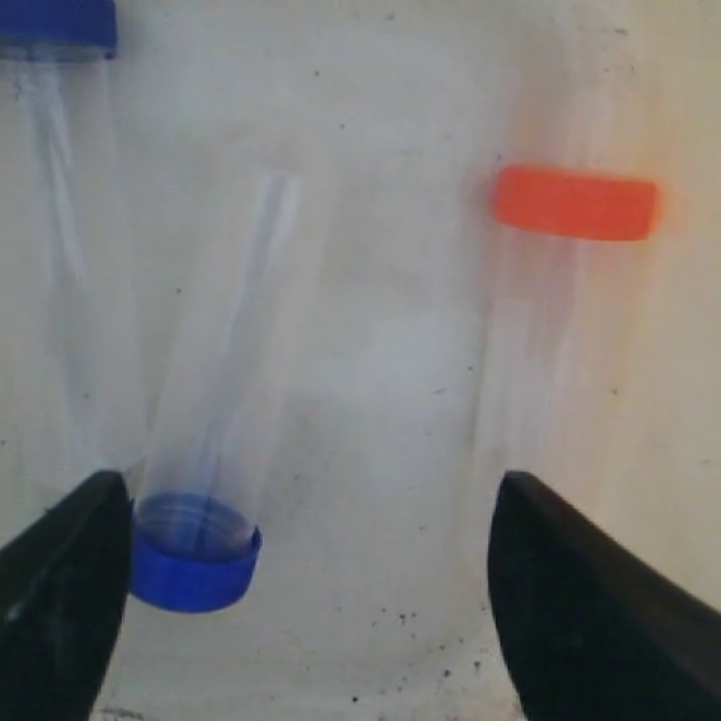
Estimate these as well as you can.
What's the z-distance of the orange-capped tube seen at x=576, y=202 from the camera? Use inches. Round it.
6 in.

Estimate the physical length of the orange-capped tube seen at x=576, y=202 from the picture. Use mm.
37 mm.

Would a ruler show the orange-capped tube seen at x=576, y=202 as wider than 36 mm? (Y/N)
N.

